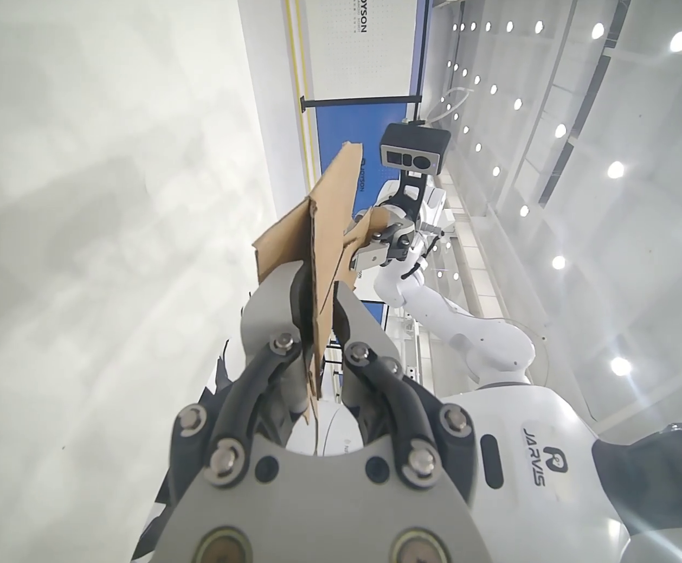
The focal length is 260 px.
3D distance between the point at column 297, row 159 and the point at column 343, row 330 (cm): 300
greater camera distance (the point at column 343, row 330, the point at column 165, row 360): point at column 165, row 360
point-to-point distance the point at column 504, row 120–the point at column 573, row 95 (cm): 137
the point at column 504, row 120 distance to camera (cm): 491
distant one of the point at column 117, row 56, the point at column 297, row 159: point at column 297, row 159
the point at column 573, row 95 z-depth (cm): 362
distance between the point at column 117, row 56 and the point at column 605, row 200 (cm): 493
